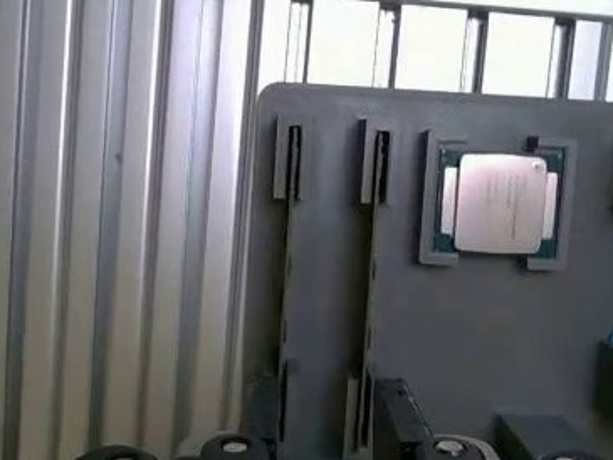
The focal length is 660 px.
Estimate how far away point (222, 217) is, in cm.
30.2
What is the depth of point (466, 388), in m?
0.30
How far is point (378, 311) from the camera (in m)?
0.30
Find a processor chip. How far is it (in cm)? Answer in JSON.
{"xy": [502, 217], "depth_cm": 28.0}
